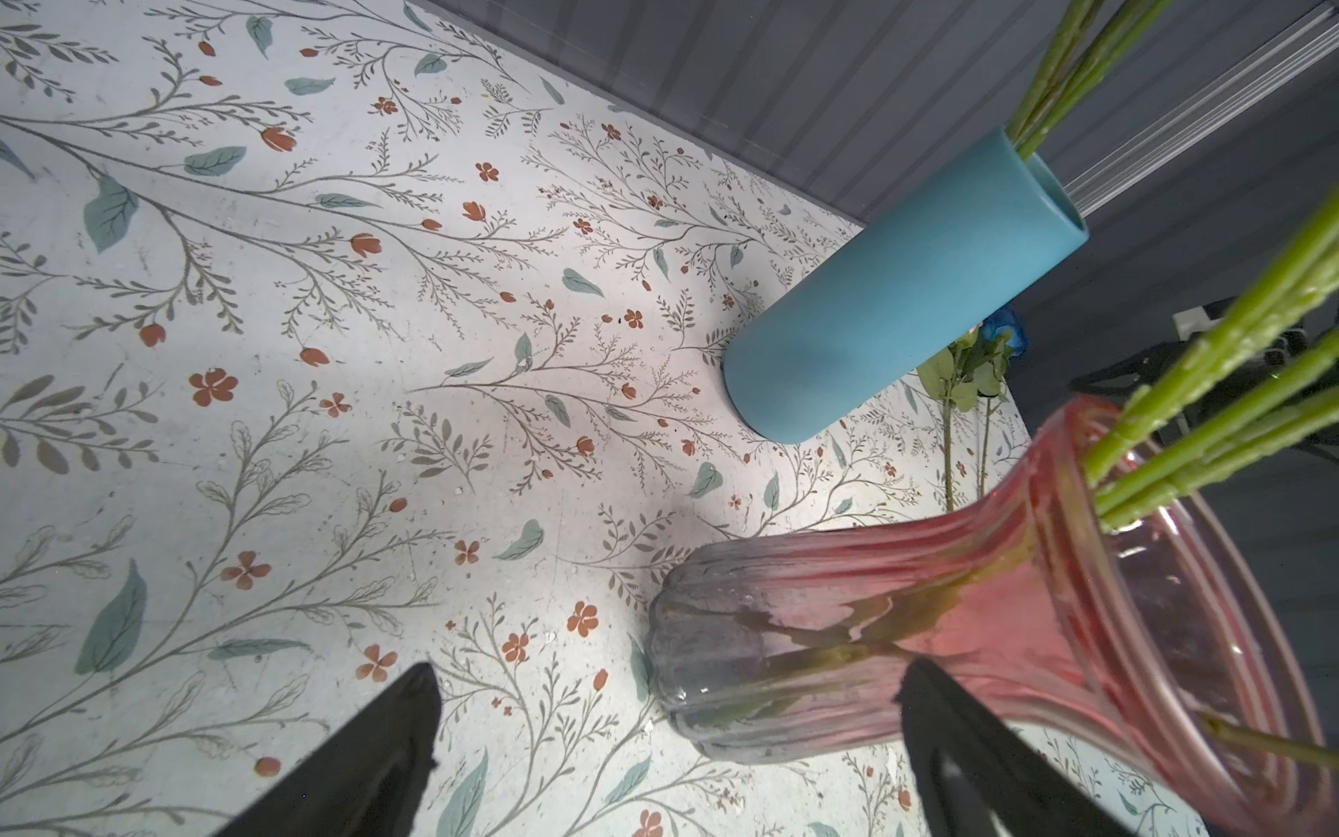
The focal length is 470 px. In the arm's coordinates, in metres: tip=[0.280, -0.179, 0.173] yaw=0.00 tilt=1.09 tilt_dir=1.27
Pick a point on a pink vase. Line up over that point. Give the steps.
Pink vase: at (1099, 635)
Spot straight below the gripper: (493, 703)
Gap right in the image ~ 0.073 m
Gap up in the image ~ 0.008 m
Image right, in the arm's axes = (cos(yaw), sin(yaw)) = (cos(0.00), sin(0.00)) = (1.000, 0.000)
Image up, in the arm's axes = (-sin(yaw), cos(yaw)) = (0.000, 1.000)
Move = gap right * image right + gap up * image up = 0.073 * (1.000, 0.000) + 0.008 * (0.000, 1.000) = (0.073, 0.008) m
Goal = tip + move = (0.280, -0.179) + (0.073, 0.008) = (0.353, -0.171) m
Distance to move = sqrt(0.073**2 + 0.008**2) = 0.073 m
Lined up before moving (within 0.02 m)? 0.073 >= 0.02, so no
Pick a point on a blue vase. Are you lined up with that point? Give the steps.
Blue vase: at (987, 224)
Spot straight below the gripper: (493, 703)
Gap right in the image ~ 0.155 m
Gap up in the image ~ 0.186 m
Image right, in the arm's axes = (cos(yaw), sin(yaw)) = (cos(0.00), sin(0.00)) = (1.000, 0.000)
Image up, in the arm's axes = (-sin(yaw), cos(yaw)) = (0.000, 1.000)
Move = gap right * image right + gap up * image up = 0.155 * (1.000, 0.000) + 0.186 * (0.000, 1.000) = (0.155, 0.186) m
Goal = tip + move = (0.280, -0.179) + (0.155, 0.186) = (0.435, 0.007) m
Distance to move = sqrt(0.155**2 + 0.186**2) = 0.242 m
Lined up (within 0.02 m)? 0.242 >= 0.02, so no
